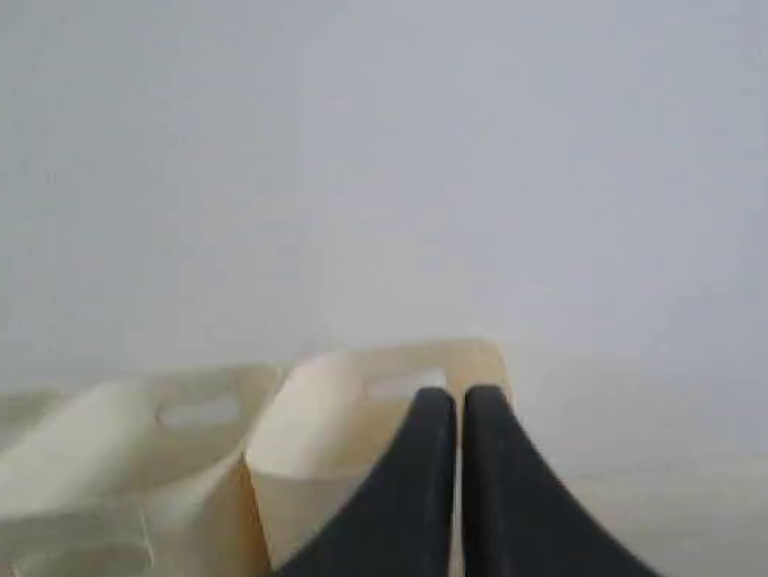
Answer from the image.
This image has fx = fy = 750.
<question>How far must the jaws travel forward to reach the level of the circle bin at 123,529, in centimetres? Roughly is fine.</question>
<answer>26</answer>
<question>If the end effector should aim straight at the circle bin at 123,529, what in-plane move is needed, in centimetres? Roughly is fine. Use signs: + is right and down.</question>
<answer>[-20, 25]</answer>
